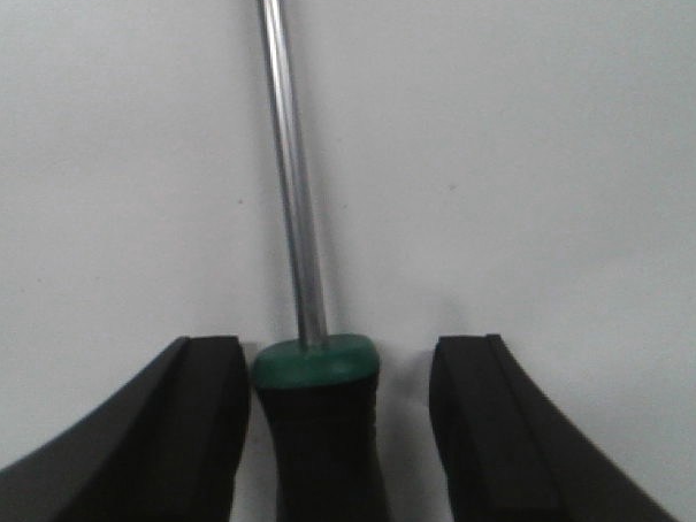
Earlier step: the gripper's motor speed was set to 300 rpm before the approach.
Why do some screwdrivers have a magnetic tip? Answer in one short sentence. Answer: A magnetic tip holds steel screws in place so they don't fall off while being driven.
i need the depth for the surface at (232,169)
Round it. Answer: 12 cm
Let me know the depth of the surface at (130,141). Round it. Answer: 12 cm
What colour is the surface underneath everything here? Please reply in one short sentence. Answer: The surface is a pale greyish white.
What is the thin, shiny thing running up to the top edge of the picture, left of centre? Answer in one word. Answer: Rod
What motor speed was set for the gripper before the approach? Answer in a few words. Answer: 300 rpm
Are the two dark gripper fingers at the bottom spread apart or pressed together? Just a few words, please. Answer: Spread apart
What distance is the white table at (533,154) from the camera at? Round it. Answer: 13 cm
